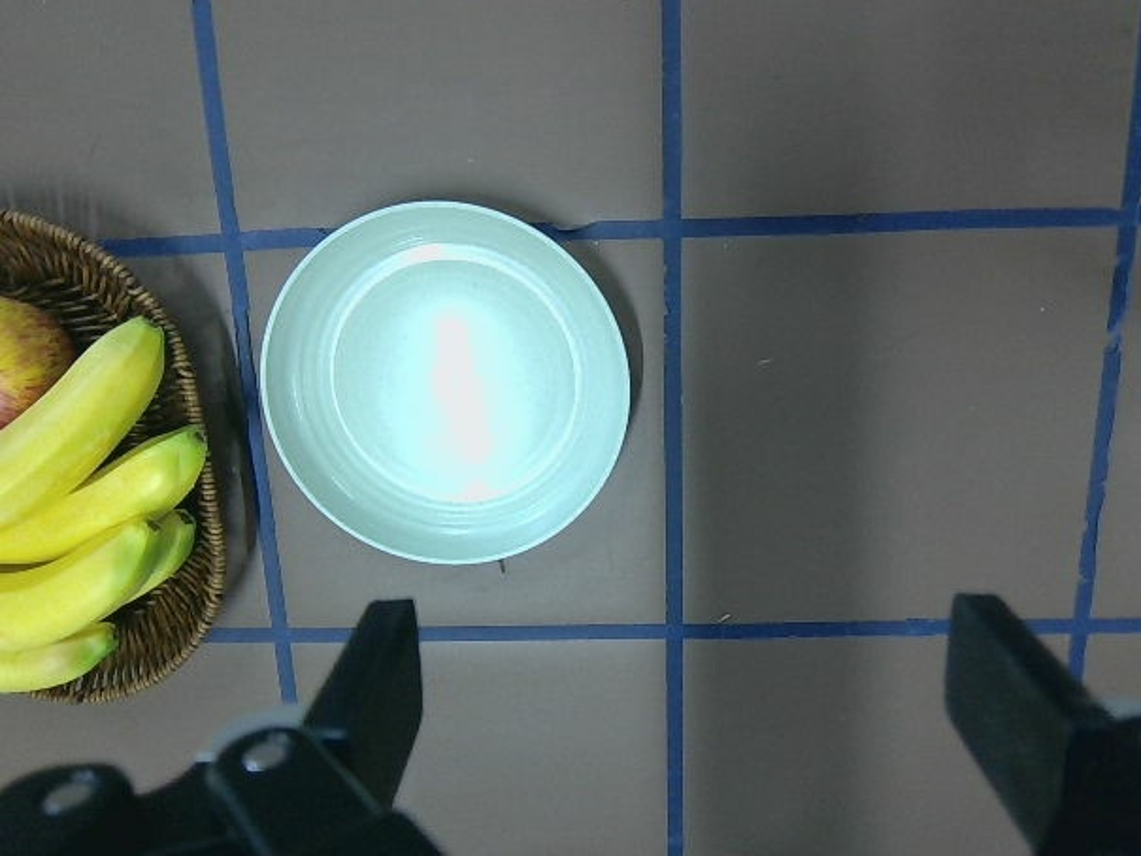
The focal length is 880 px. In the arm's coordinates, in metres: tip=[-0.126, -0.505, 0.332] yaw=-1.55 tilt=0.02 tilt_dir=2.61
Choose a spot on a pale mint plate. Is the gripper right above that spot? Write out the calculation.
Pale mint plate: pixel (447, 381)
Spot straight below the gripper: (660, 336)
Offset right in the image ≈ -0.116 m
Offset up in the image ≈ -0.023 m
Image right, in the arm's axes = (cos(yaw), sin(yaw)) = (cos(-1.55), sin(-1.55)) = (0.021, -1.000)
Image up, in the arm's axes = (-sin(yaw), cos(yaw)) = (1.000, 0.021)
Move = offset right × image right + offset up × image up = -0.116 × (0.021, -1.000) + (-0.023) × (1.000, 0.021) = (-0.025, 0.116) m
Goal = tip + move = (-0.126, -0.505) + (-0.025, 0.116) = (-0.151, -0.389) m
Length of the move = √((-0.025)² + 0.116²) = 0.119 m
Lined up (within 0.02 m)? 0.119 ≥ 0.02, so no
